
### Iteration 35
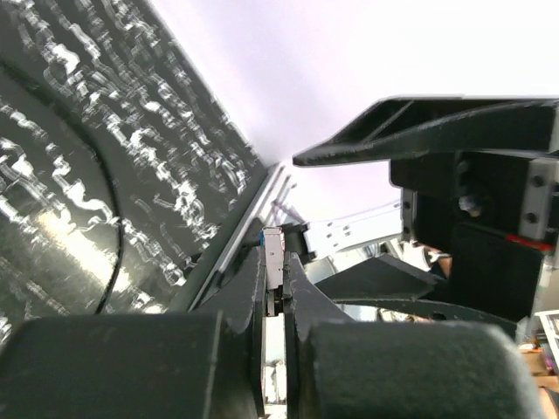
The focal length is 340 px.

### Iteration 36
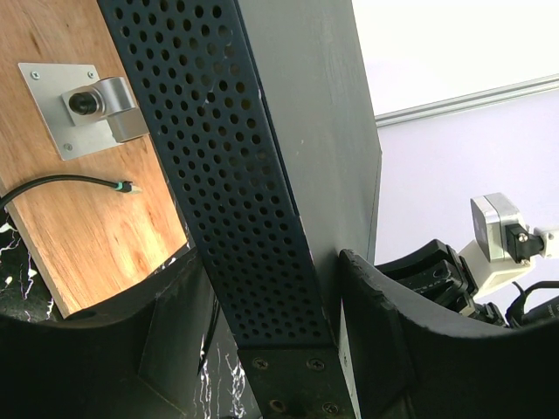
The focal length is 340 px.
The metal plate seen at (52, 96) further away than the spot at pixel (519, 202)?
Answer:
no
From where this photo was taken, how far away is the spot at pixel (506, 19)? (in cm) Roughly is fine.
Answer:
82 centimetres from the camera.
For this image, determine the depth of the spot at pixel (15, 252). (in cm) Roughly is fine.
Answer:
The spot at pixel (15, 252) sits about 31 centimetres away.
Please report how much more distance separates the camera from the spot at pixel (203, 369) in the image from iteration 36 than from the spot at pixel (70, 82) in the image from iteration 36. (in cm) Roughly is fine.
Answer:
The gap is 18 centimetres.
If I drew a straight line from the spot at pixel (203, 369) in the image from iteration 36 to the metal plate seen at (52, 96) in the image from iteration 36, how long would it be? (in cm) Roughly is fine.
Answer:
Best guess: 45 centimetres.
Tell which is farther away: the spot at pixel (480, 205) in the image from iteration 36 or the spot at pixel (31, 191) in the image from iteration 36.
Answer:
The spot at pixel (31, 191) in the image from iteration 36 is farther.
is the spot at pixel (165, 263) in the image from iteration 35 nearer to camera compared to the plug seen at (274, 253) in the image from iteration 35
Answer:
no
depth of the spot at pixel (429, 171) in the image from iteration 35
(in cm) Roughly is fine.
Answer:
Maybe 21 centimetres.
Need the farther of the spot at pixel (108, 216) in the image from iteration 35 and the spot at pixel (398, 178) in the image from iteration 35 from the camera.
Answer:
That's the spot at pixel (108, 216) in the image from iteration 35.
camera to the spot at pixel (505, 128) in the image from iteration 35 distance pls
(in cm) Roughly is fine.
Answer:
Maybe 15 centimetres.
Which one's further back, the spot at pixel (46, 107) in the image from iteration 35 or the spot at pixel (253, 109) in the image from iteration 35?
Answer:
The spot at pixel (253, 109) in the image from iteration 35, I'd say.
